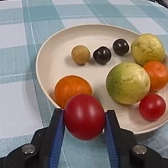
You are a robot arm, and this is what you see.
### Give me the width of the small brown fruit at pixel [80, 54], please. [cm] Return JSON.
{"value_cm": 3.0}

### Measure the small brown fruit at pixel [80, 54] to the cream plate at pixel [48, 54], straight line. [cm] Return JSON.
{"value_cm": 5.2}

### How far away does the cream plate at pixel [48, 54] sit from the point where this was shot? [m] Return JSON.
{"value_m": 0.287}

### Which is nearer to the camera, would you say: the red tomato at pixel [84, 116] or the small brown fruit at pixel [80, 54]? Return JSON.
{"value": "red tomato"}

